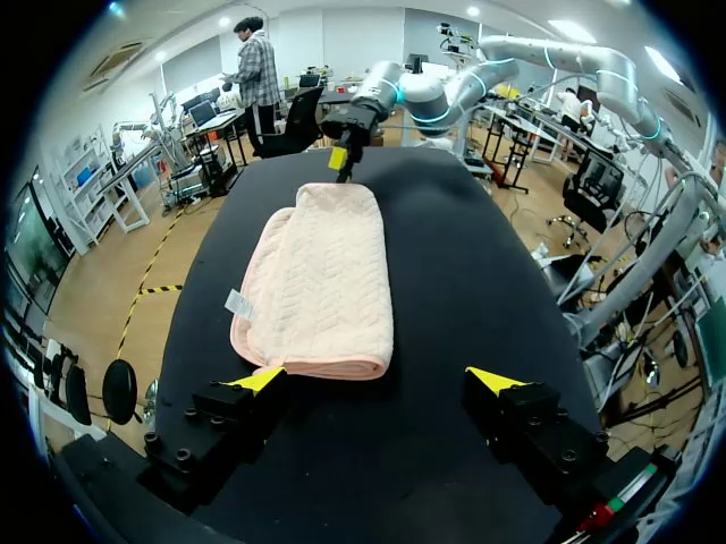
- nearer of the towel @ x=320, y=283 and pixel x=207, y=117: The towel @ x=320, y=283.
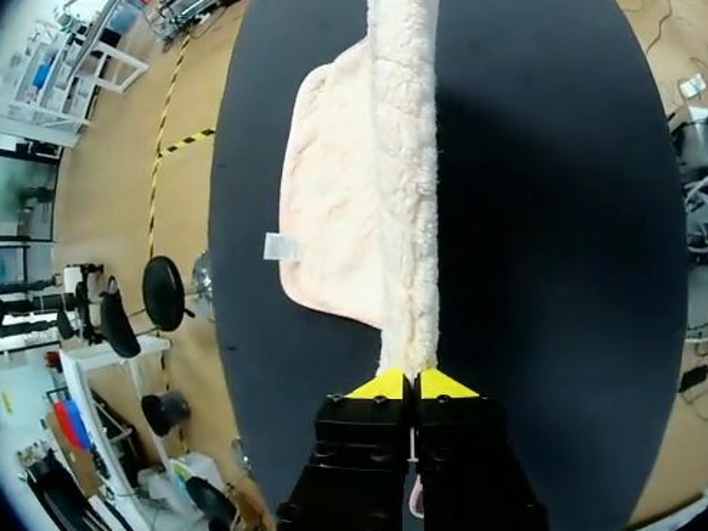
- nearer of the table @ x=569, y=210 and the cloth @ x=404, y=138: The cloth.
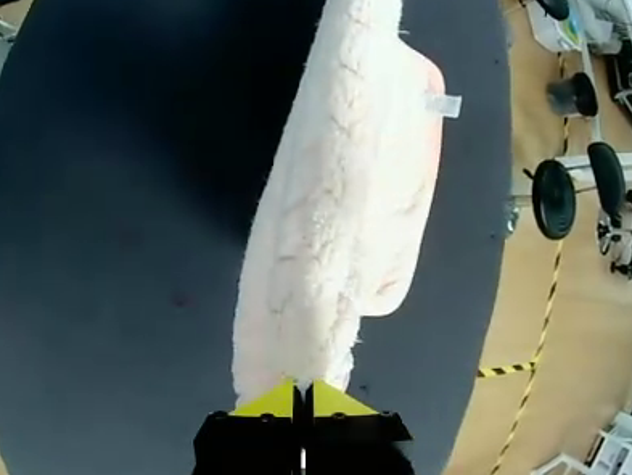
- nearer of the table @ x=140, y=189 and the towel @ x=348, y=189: The towel.
